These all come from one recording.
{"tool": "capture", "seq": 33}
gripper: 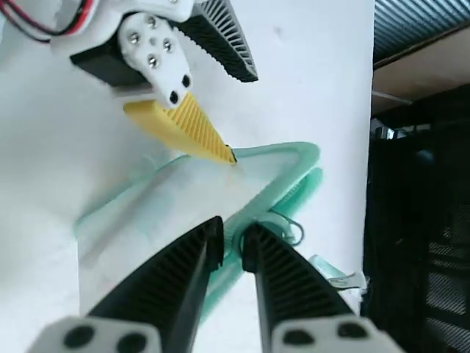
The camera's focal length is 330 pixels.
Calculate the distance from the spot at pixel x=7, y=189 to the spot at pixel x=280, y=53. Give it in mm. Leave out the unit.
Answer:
278
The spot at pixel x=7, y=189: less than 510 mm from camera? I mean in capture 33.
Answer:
yes
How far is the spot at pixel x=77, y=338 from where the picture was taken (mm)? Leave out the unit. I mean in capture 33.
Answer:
73
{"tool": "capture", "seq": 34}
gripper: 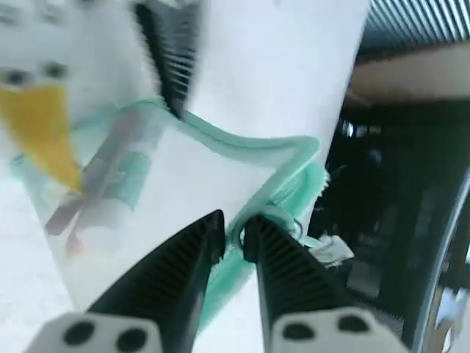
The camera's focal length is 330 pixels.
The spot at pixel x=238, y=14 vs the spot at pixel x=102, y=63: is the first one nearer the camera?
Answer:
no
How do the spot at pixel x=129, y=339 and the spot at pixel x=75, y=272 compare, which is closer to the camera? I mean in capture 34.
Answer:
spot at pixel x=129, y=339
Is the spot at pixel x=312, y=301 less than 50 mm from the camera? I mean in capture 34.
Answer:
no
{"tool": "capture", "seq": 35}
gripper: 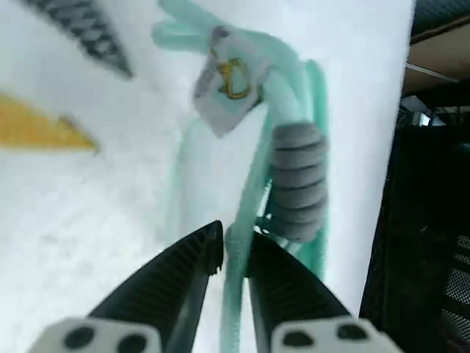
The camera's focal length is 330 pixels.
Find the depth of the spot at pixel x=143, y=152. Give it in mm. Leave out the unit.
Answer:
303
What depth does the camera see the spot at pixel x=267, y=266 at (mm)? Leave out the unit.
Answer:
107
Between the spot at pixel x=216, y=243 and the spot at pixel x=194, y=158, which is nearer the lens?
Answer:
spot at pixel x=216, y=243
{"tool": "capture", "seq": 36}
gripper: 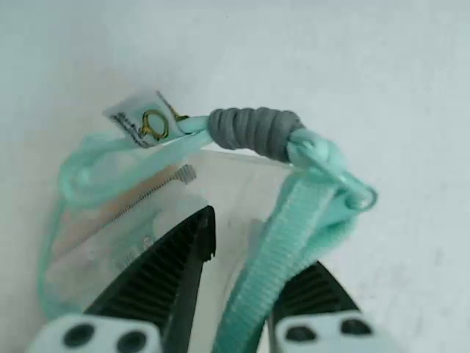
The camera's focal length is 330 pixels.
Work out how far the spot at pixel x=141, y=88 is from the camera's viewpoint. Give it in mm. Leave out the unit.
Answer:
216
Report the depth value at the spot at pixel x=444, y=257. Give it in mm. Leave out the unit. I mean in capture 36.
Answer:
223
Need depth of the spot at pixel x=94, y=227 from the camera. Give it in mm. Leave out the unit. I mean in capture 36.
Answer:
205
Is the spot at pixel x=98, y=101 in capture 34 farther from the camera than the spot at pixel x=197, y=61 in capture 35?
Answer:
no
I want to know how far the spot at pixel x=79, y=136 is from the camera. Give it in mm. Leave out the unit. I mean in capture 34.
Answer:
251
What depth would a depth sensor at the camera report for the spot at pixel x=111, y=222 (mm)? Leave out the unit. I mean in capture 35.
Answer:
297
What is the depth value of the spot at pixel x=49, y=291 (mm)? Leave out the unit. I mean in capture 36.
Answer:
207
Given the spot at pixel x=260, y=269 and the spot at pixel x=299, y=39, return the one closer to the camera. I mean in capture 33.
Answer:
spot at pixel x=260, y=269
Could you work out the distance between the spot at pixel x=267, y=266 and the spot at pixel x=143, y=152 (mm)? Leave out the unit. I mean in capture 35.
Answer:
226
